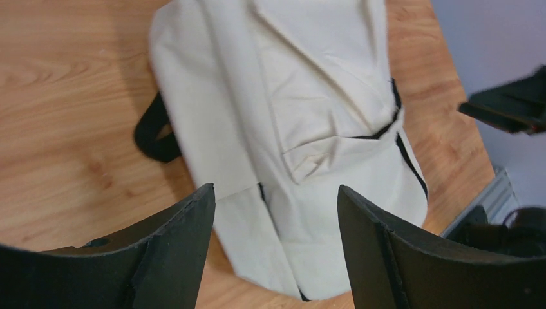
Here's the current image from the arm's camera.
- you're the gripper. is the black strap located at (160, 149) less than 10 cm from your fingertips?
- Nope.
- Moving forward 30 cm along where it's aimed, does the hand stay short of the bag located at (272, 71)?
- Nope.
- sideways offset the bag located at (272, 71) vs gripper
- Left 0.4 cm.
